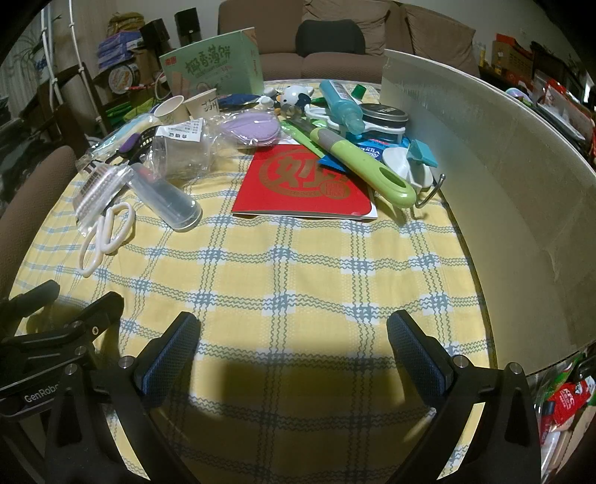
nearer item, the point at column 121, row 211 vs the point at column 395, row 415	the point at column 395, row 415
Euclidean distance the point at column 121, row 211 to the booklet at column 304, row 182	16.7cm
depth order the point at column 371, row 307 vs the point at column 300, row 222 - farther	the point at column 300, row 222
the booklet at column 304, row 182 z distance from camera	16.8cm
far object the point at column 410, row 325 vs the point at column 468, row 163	the point at column 468, row 163
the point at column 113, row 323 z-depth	10.7cm
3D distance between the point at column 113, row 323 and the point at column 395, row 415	16.6cm
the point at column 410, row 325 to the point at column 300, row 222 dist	9.2cm
